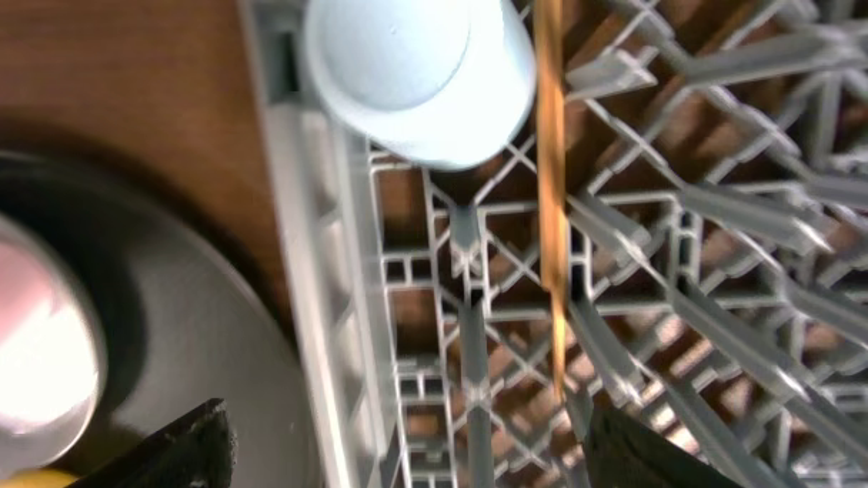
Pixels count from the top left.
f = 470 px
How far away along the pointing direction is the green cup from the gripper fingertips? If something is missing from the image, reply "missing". missing
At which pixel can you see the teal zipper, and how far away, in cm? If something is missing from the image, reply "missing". missing
